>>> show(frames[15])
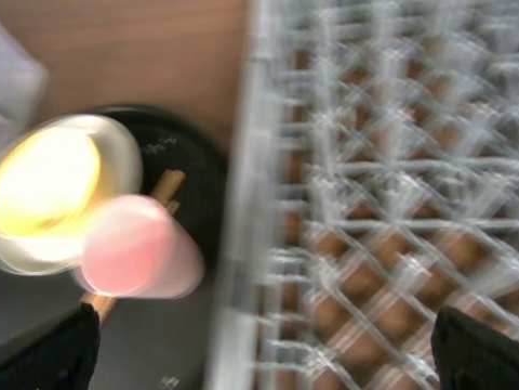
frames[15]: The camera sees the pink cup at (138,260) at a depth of 252 millimetres.
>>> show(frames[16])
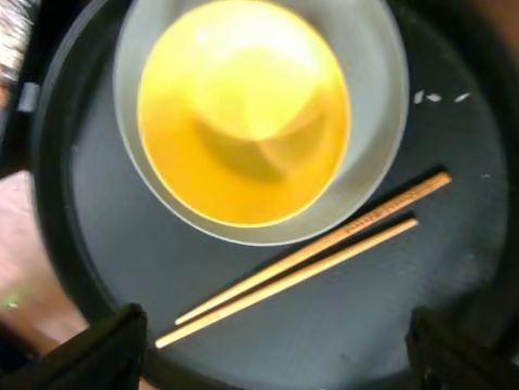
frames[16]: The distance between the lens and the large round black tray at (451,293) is 234 millimetres.
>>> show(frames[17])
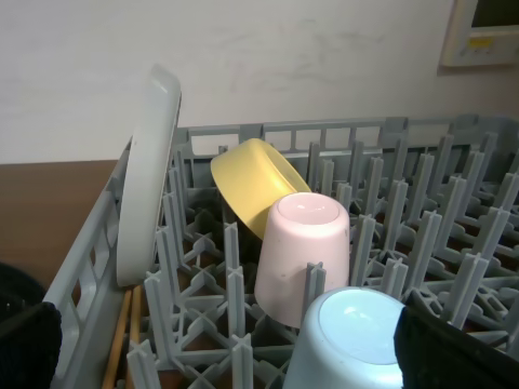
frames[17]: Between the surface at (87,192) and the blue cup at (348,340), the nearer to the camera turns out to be the blue cup at (348,340).
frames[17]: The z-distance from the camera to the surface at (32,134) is 573 millimetres.
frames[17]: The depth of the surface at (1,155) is 584 millimetres.
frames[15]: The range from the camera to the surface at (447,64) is 341 millimetres.
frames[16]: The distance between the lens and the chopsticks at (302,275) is 258 millimetres.
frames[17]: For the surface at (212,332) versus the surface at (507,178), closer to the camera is the surface at (212,332).
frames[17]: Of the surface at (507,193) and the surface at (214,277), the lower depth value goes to the surface at (214,277).
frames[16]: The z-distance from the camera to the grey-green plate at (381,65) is 194 millimetres.
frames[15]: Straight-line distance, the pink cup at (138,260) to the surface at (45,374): 182 millimetres.
